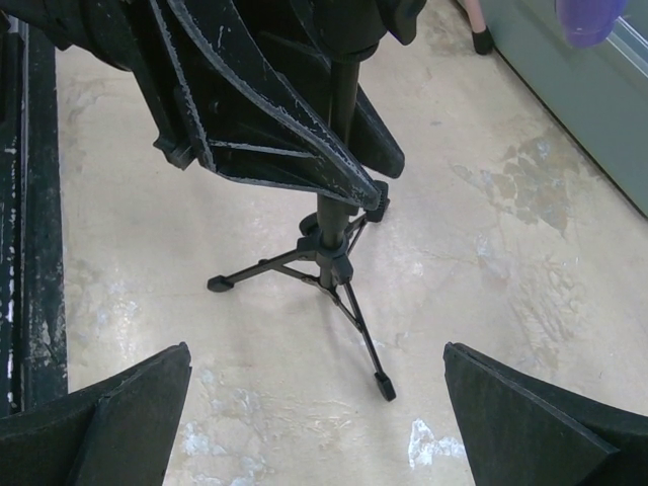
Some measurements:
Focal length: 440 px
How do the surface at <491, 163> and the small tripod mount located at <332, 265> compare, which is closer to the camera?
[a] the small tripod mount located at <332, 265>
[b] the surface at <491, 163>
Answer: [a]
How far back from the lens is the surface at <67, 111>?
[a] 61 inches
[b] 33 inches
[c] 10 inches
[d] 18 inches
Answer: [d]
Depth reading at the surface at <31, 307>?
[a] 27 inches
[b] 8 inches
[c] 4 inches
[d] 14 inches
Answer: [d]
